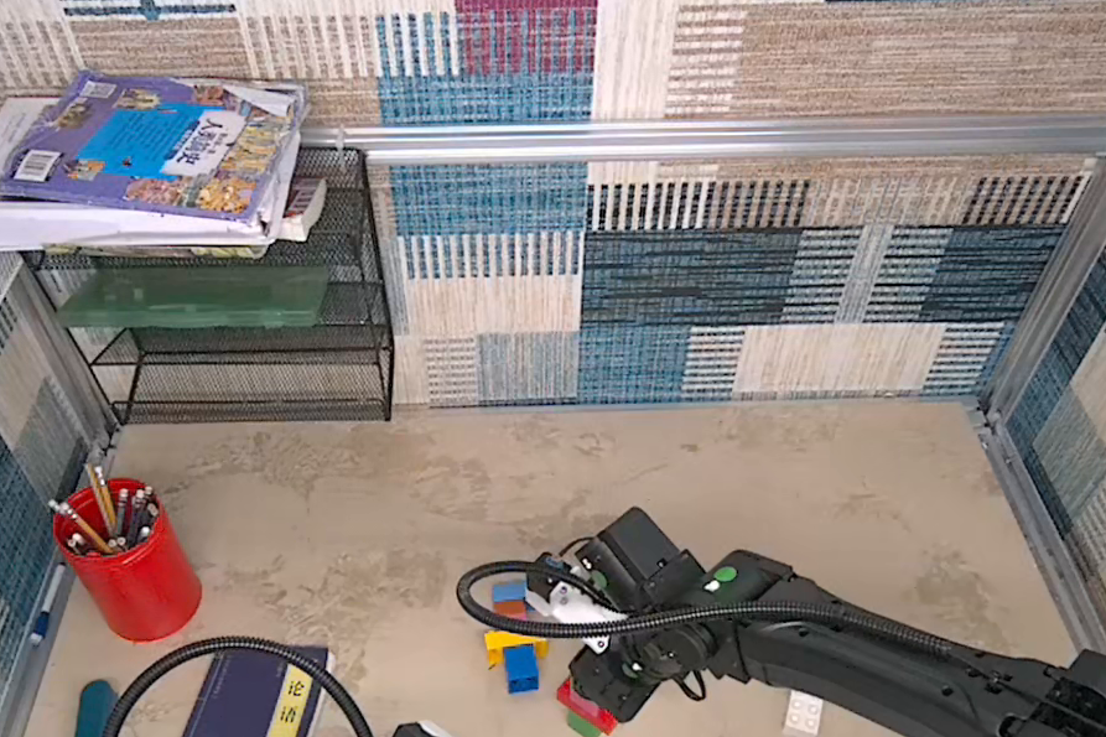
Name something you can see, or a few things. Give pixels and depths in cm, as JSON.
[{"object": "red long lego brick", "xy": [608, 723], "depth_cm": 92.4}, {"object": "red pencil cup", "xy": [114, 533], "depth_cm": 97.0}, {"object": "stack of books", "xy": [109, 167], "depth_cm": 80.6}, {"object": "black wire shelf rack", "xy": [295, 332], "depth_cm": 117.5}]
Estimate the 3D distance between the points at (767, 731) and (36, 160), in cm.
86.1
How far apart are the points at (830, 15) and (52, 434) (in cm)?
98.6
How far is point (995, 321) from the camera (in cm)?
118.2
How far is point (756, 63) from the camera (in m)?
0.92
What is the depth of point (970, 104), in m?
0.96
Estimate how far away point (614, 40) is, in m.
0.90
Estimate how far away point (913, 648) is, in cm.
54.7
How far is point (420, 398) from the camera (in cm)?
125.5
